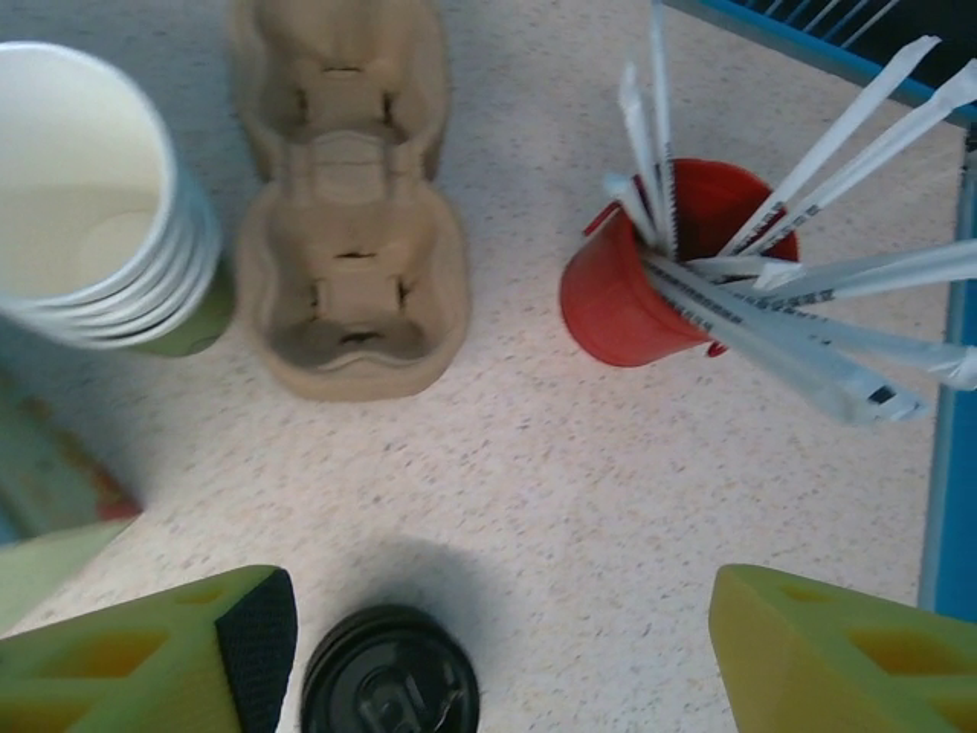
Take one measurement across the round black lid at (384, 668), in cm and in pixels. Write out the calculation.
Physical size ~ 8.3 cm
Opposite edges: (307, 668), (472, 668)
Apparent size = 472 - 307 = 165 px
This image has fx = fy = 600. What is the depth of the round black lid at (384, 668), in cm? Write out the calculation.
Depth = focal length * physical size / apparent size = 600 * 8.3 / 165 = 30.2 cm
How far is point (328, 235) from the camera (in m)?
0.303
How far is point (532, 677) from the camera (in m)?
0.363
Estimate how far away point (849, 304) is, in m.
0.452
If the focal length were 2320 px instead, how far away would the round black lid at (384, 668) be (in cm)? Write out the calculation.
Depth = focal length * physical size / apparent size = 2320 * 8.3 / 165 = 116.7 cm
